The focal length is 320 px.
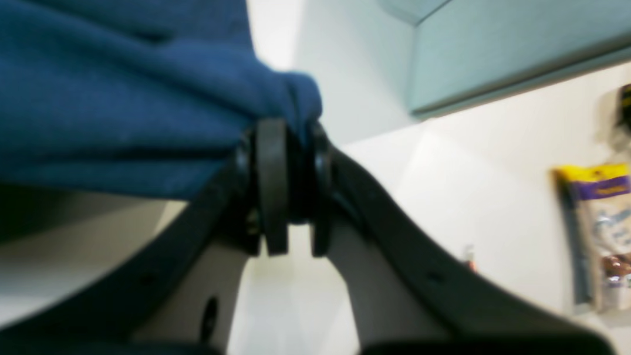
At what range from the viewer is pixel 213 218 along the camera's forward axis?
7.3 cm

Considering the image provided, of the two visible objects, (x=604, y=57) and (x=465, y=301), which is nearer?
(x=465, y=301)

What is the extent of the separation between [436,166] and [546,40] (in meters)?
0.149

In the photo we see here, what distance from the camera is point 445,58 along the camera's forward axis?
0.289m

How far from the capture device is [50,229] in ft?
0.629

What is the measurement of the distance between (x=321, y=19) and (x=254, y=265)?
220mm

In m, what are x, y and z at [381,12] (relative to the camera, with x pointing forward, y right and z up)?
(0.316, 0.065, 0.163)

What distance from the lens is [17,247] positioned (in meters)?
0.184

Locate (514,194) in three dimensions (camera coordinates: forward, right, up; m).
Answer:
(0.387, 0.229, -0.019)

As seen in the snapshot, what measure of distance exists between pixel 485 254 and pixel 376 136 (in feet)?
0.601

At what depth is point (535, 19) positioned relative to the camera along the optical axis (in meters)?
0.222

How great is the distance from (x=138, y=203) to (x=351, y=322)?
0.654 feet

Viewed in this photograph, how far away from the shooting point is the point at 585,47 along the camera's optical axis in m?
0.193

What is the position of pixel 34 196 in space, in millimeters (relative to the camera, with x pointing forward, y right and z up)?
(188, -175, -12)

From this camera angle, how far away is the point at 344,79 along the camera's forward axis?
0.961ft

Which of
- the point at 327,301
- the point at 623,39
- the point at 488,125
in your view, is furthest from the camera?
the point at 488,125

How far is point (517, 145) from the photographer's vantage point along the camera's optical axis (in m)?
0.395

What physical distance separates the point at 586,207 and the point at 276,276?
40.9cm

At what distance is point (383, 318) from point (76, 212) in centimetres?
21.2

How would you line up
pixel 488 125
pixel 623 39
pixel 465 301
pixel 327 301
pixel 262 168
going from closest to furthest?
pixel 465 301
pixel 262 168
pixel 623 39
pixel 327 301
pixel 488 125

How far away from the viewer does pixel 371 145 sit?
0.995ft

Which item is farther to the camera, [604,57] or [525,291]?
[525,291]

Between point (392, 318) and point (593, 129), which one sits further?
point (593, 129)
